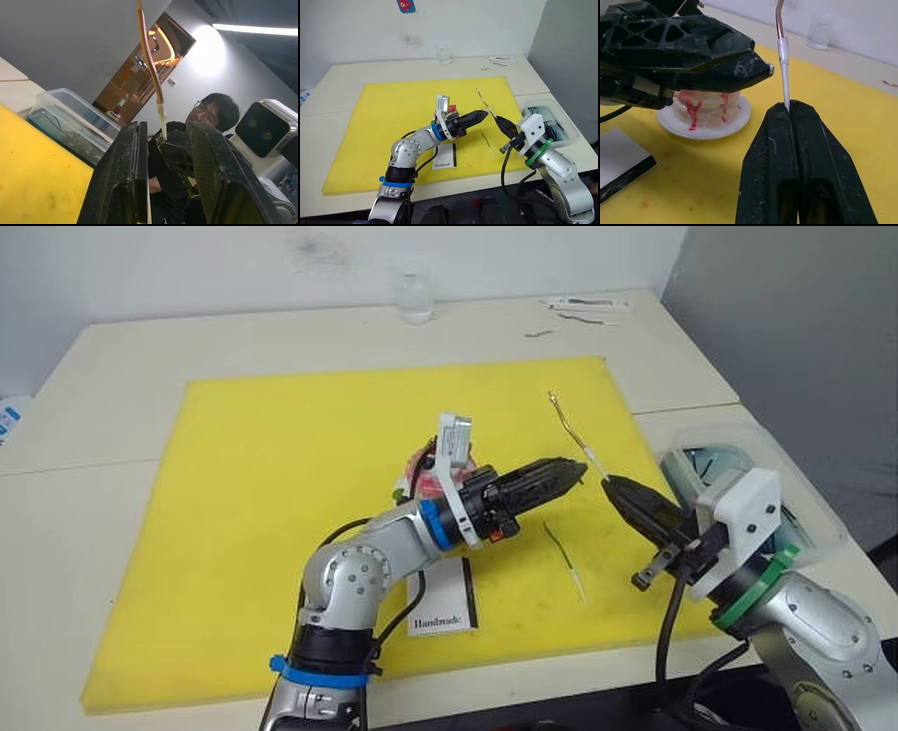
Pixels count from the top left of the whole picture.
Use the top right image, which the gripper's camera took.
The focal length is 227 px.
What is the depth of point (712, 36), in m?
0.099
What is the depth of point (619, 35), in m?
0.114
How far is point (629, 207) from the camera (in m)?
0.187
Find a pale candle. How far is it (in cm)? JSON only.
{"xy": [784, 53], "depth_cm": 10.3}
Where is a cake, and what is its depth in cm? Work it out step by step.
Position in the image: (708, 109)
Endpoints: (673, 110), (739, 110)
Span in pixels = 739 - 673 = 66 px
Physical span: about 7.8 cm
Distance = focal length * physical span / span in pixels = 227 * 7.8 / 66 = 26.8 cm
